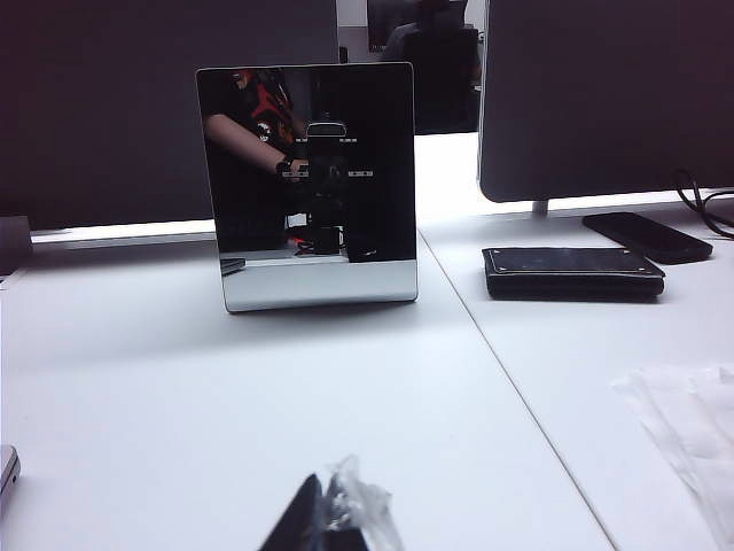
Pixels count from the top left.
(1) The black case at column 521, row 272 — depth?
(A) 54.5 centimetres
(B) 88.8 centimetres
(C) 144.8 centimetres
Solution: A
